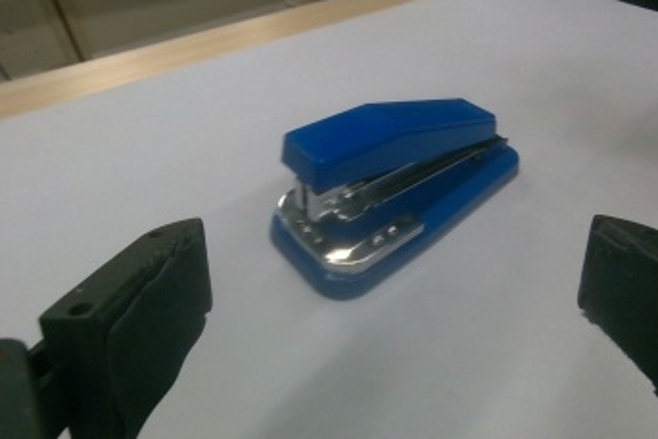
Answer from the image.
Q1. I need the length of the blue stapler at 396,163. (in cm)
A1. About 11.6 cm.

